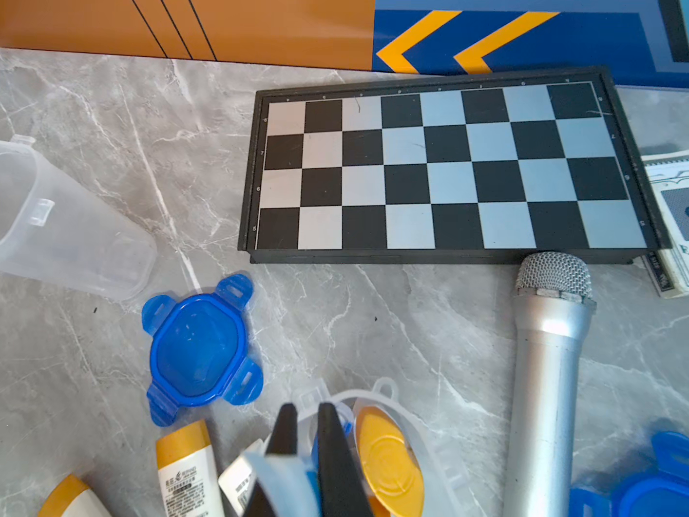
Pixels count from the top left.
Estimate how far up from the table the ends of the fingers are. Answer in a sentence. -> The tips are 18 centimetres up.
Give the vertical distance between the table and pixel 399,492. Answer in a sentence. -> Its height is 12 centimetres.
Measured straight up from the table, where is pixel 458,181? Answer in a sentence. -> It's 4 centimetres up.
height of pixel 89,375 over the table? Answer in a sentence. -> Its height is 0 centimetres.
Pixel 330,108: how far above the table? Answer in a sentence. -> It's 4 centimetres up.
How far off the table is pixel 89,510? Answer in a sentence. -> It's 2 centimetres up.
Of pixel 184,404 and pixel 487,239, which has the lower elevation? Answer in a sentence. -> Pixel 184,404 is lower.
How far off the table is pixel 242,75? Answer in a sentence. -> Its height is 0 centimetres.
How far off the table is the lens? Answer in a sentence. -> The camera is at 29 centimetres.
